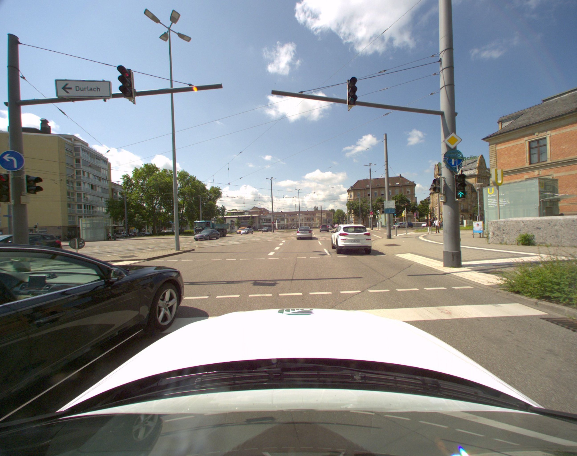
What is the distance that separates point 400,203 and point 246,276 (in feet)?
267

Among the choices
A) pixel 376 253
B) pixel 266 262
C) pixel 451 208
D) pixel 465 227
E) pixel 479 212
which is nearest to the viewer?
pixel 266 262

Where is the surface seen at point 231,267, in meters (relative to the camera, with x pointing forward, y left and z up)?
(8.31, 2.34, -1.54)

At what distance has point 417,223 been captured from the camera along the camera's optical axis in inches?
1270

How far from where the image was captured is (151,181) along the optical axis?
2124 inches

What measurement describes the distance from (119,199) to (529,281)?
7440 centimetres

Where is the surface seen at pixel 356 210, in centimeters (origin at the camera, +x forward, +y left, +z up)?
(7920, -2350, 590)

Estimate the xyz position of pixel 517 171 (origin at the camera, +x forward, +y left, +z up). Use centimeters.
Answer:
(2359, -2453, 598)

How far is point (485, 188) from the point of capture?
19068 millimetres

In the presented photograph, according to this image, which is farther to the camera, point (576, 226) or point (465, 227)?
point (465, 227)

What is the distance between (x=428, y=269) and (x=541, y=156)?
3220cm

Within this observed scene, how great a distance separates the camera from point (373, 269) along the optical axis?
7624 millimetres

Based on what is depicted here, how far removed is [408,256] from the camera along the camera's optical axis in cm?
1014

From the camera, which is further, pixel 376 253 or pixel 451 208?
pixel 451 208

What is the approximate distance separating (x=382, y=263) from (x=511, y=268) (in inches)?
170

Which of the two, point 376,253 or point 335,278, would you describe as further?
point 376,253

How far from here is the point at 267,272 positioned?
23.9 ft

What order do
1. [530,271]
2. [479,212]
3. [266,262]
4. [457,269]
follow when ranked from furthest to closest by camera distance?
1. [479,212]
2. [266,262]
3. [457,269]
4. [530,271]

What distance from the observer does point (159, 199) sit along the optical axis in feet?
212

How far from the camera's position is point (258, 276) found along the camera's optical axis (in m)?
6.71

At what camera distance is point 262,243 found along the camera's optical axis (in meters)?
19.8

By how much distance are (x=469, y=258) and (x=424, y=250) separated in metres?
3.09

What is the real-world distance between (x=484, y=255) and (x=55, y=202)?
7049cm
